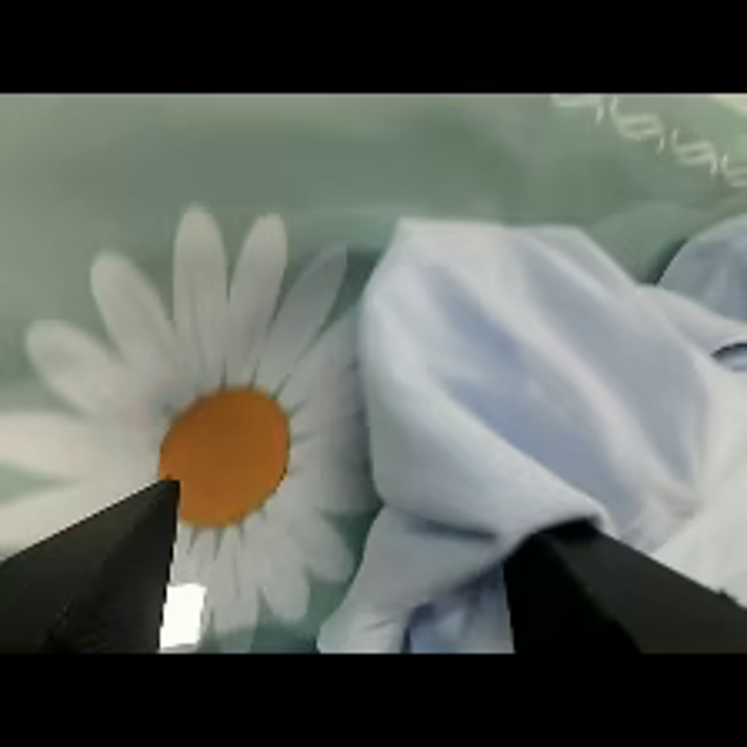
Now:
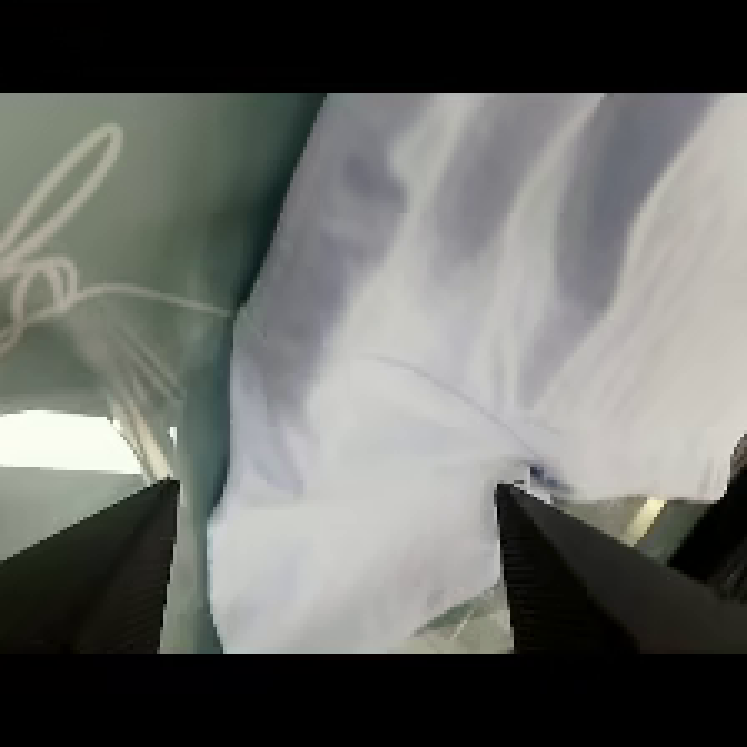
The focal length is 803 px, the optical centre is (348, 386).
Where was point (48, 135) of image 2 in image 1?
out of view
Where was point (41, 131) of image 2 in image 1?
out of view
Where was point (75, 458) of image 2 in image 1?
out of view
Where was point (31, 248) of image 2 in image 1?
out of view
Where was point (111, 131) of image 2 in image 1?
out of view
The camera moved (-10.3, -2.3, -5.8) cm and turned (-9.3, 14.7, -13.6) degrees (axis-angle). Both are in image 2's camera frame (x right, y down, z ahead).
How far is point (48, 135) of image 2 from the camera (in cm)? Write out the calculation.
In image 1: out of view, so can't triangulate
Depth ≈ 13.0 cm
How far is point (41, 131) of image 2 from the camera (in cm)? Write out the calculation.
In image 1: out of view, so can't triangulate
Depth ≈ 12.9 cm
